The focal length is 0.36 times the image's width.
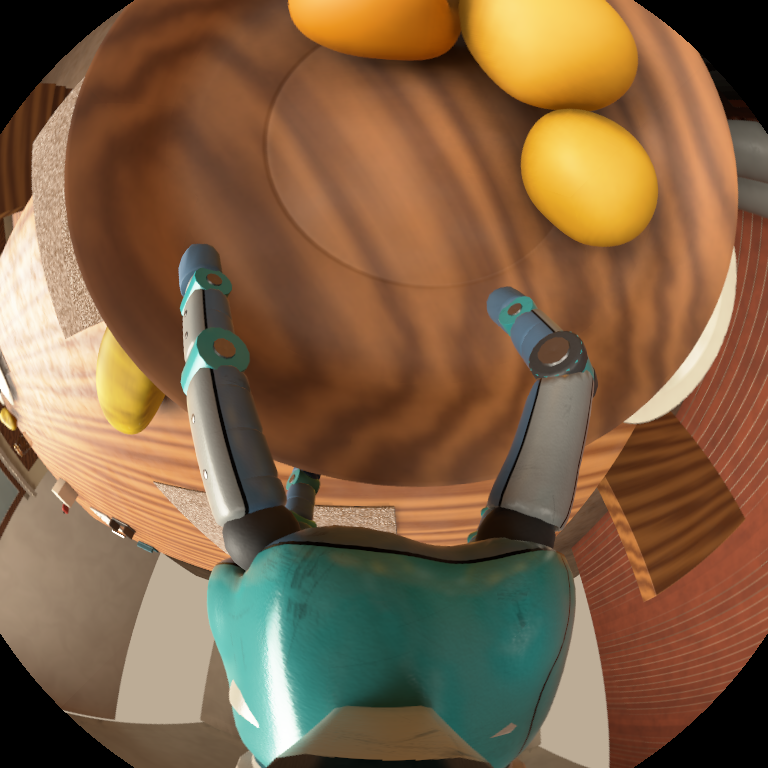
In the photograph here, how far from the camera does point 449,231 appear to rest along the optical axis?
143 mm

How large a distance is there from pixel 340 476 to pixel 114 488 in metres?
0.73

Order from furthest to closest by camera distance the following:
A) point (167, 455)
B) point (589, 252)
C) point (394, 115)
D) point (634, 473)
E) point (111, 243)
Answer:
point (634, 473)
point (167, 455)
point (589, 252)
point (394, 115)
point (111, 243)

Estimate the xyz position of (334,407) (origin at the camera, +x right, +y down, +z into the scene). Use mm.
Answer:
(-28, 13, 152)

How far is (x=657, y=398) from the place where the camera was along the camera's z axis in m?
0.20

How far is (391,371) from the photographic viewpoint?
0.552 feet

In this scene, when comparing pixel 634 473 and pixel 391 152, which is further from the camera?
pixel 634 473

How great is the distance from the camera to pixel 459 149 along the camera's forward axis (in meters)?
0.11

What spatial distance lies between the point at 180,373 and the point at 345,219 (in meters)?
0.12

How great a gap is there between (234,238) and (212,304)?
0.327 feet

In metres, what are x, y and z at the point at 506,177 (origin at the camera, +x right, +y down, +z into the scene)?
(0.073, -0.123, 0.120)

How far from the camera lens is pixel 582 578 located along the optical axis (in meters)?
2.05

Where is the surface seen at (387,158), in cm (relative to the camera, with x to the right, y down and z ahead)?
(0.2, -12.6, 11.8)

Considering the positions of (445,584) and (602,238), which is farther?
(602,238)

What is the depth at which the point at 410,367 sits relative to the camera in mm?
169

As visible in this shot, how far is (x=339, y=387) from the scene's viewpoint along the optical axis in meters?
0.16

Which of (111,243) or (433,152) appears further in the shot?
(433,152)

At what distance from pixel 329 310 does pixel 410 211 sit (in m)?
0.08

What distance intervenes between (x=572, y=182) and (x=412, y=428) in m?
0.15

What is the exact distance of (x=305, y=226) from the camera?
0.14m

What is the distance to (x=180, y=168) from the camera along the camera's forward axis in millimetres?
92

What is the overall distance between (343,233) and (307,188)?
0.118 feet

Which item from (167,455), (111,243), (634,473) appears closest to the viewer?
(111,243)
